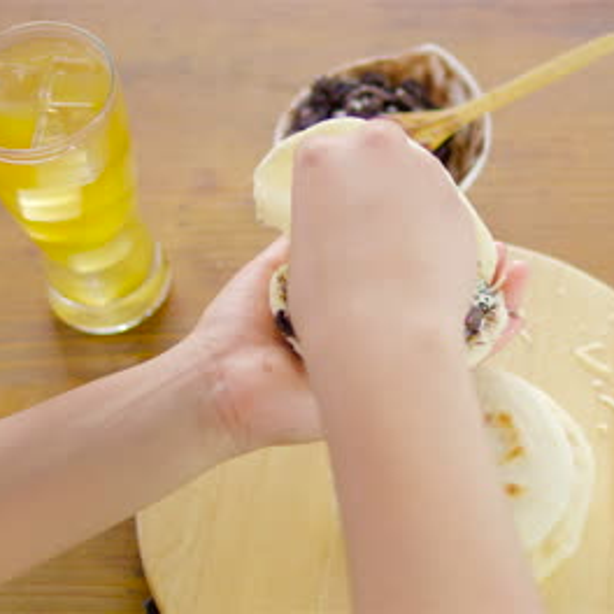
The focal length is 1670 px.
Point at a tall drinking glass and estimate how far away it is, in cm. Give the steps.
Position in the image: (66, 168)
Opposite edges: (10, 29), (126, 329)
Apparent span = √((126 − 10)² + (329 − 29)²) = 322 px
Actual span ≈ 14.7 cm
Distance from the camera = focal length × actual span / apparent span = 1670 × 14.7 / 322 = 76.2 cm
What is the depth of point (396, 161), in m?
0.622
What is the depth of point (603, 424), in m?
0.803
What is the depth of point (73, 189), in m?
0.756
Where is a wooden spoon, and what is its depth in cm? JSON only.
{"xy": [508, 91], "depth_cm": 79.7}
